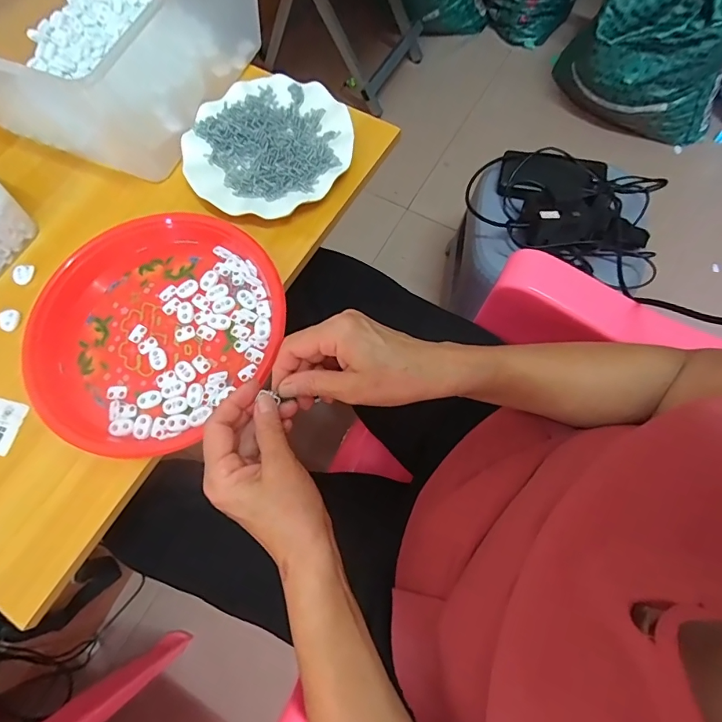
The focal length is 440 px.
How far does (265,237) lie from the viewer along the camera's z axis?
45.8 cm

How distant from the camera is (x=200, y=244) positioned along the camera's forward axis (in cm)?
45.4

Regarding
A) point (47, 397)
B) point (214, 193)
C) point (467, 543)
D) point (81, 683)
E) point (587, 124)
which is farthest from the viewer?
point (587, 124)

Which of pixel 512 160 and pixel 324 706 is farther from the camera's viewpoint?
pixel 512 160

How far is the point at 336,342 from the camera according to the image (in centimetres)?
31.3

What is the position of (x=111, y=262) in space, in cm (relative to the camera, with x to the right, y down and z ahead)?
(-25.6, -10.1, 44.8)

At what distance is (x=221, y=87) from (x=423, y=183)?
2.120 feet

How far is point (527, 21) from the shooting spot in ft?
3.558

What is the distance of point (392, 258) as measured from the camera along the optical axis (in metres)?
0.994

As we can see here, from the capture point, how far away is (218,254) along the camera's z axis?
45.0 cm

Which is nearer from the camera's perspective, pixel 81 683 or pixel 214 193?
pixel 214 193

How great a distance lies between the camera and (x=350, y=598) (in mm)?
297

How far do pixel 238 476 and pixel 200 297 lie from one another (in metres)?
0.211

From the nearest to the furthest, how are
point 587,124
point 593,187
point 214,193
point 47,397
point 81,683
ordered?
point 47,397 < point 214,193 < point 593,187 < point 81,683 < point 587,124

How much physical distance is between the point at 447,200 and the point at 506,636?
102.1cm

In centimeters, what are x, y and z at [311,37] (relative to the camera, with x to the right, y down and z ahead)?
(-11.7, -76.5, 103.2)

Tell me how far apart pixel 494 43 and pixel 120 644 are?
1.565 meters

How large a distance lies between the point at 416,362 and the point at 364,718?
230 millimetres

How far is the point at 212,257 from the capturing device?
17.68 inches

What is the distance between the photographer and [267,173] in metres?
0.467

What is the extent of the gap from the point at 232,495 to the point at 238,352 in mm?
162

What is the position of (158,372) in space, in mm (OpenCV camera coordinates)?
(-190, 11, 409)

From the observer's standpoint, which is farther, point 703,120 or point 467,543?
point 703,120
